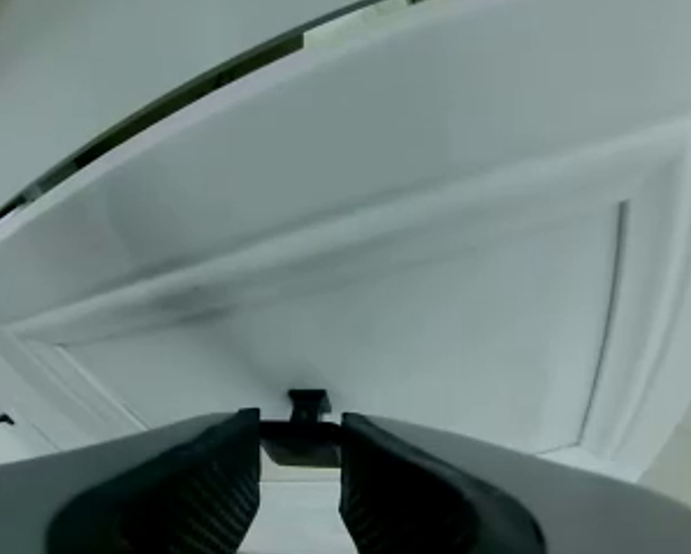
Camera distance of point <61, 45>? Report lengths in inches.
3.6
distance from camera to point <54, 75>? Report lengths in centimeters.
9.9
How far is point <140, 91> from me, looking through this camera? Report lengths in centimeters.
10.5
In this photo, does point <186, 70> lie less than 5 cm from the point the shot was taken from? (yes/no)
No.
